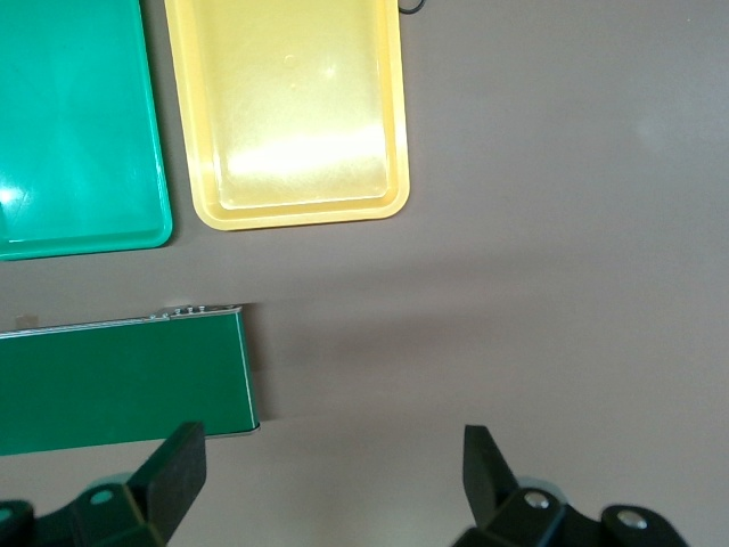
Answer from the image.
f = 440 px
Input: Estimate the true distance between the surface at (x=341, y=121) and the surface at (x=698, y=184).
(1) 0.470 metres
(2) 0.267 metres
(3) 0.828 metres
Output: 1
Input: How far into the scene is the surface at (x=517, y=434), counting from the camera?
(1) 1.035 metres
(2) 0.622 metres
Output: 2
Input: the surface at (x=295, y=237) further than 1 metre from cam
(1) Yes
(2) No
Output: 2
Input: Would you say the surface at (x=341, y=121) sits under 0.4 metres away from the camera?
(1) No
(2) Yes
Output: 1
